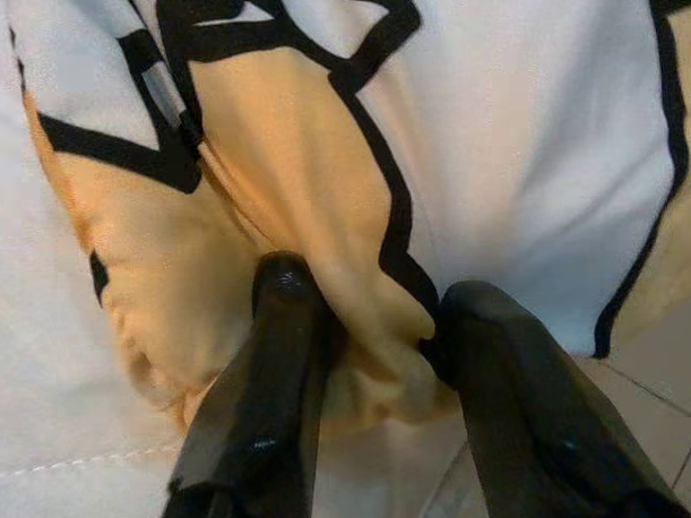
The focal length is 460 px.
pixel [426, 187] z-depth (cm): 9
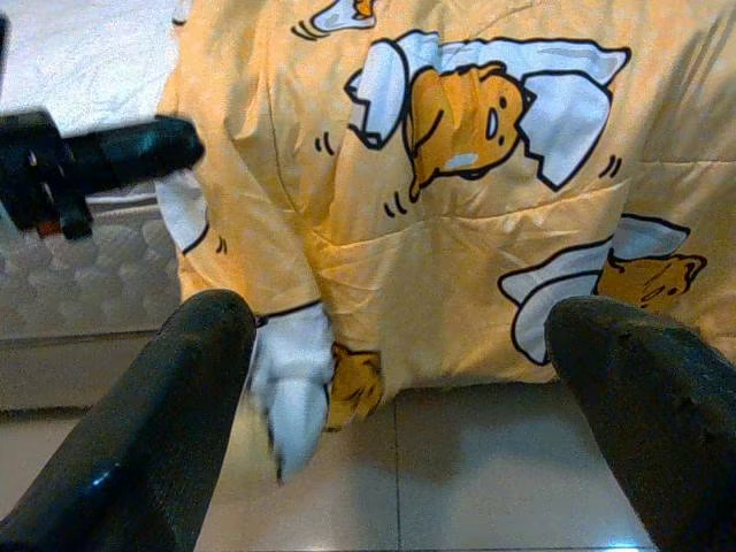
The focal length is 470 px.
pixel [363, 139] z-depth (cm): 47
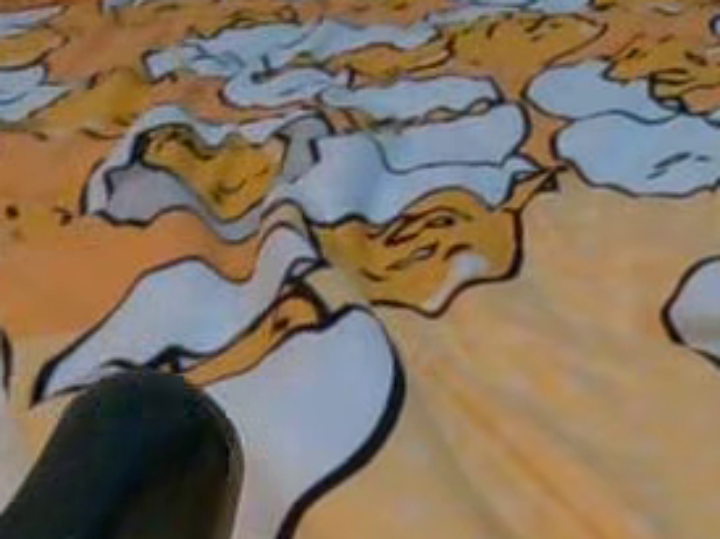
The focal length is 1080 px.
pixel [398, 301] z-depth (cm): 49
